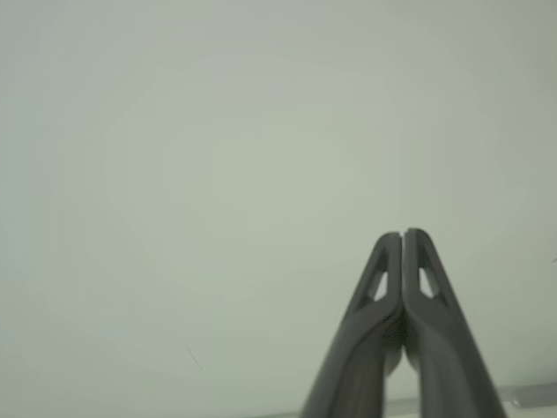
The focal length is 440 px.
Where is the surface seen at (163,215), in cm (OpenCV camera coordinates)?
(-15.5, 1.0, 66.5)

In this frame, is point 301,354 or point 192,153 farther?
point 301,354

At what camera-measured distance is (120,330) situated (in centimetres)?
80.4

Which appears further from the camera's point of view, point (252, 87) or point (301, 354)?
point (301, 354)

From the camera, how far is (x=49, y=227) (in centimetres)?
69.8

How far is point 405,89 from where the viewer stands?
516mm

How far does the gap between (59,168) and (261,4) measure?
0.34 m

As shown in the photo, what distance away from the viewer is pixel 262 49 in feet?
1.71

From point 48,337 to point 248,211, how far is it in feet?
1.46

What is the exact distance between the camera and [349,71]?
0.52 meters

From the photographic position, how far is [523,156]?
53.6 centimetres

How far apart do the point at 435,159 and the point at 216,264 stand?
36.6 centimetres

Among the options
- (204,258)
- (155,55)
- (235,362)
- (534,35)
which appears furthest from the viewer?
(235,362)

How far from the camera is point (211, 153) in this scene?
602mm

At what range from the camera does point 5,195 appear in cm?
67.6

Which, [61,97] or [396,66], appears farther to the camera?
[61,97]

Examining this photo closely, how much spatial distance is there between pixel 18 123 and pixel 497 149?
23.70 inches

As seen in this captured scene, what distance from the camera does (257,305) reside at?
29.24 inches

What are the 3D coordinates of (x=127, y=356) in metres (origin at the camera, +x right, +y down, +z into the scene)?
(-0.260, 0.262, 0.838)

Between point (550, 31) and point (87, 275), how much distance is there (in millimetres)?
728

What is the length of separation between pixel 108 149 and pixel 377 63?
35.6 centimetres

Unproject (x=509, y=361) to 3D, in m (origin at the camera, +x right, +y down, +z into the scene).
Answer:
(0.435, 0.290, 0.748)

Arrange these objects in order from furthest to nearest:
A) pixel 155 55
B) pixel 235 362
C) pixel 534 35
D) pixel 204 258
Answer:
pixel 235 362 > pixel 204 258 > pixel 155 55 > pixel 534 35
